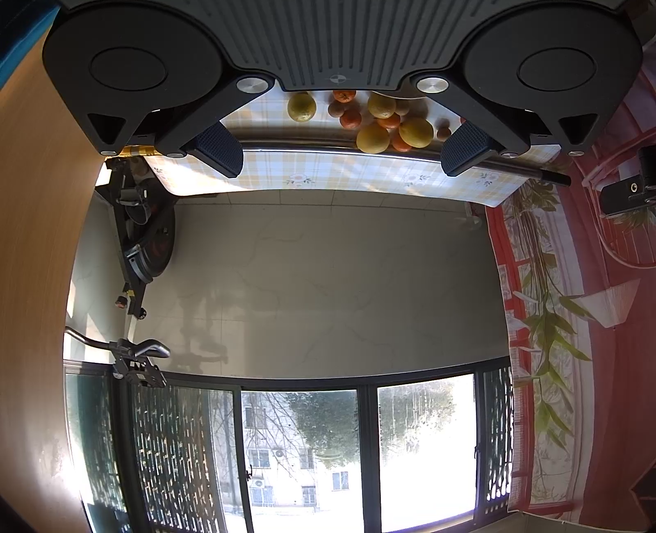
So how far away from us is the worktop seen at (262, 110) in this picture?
about 48.5 cm
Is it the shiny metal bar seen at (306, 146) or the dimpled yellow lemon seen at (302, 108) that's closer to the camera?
the dimpled yellow lemon
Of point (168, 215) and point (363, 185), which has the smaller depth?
point (363, 185)
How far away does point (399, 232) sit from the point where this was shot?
about 183.1 cm
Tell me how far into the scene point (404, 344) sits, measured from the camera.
about 161.2 cm
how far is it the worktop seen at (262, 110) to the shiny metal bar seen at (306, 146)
about 11.3 cm
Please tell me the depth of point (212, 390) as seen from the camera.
about 151.0 cm
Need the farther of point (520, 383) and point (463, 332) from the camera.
point (463, 332)
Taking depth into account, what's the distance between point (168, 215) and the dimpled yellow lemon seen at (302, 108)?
about 122.9 cm
